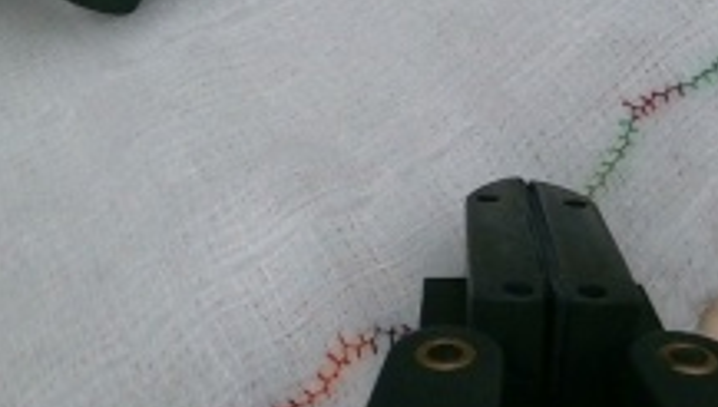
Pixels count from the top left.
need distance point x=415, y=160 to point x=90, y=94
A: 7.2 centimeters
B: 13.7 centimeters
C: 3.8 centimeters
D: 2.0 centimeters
A
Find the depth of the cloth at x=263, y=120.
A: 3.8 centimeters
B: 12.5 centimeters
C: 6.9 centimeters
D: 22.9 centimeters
B
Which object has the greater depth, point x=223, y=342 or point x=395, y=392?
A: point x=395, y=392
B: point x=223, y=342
B
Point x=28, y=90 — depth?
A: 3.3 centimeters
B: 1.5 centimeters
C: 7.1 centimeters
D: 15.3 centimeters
D
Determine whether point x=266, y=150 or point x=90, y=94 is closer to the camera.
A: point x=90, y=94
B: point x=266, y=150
B
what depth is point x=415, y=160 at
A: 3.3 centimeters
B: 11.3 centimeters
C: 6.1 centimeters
B
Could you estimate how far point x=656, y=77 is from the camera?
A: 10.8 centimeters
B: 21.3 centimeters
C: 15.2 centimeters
A
